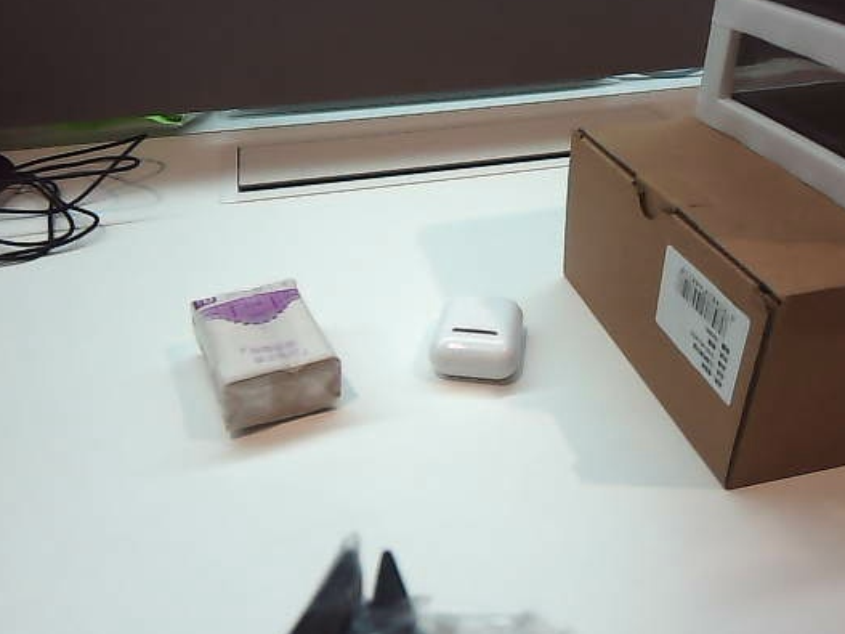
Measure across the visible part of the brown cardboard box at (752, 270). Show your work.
Physical span ≈ 15.2 cm
Opposite edges: (752, 151), (752, 483)
Apparent span = 483 − 151 = 332 px
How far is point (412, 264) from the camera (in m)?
0.452
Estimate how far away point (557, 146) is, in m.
0.606
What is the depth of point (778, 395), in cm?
27.1
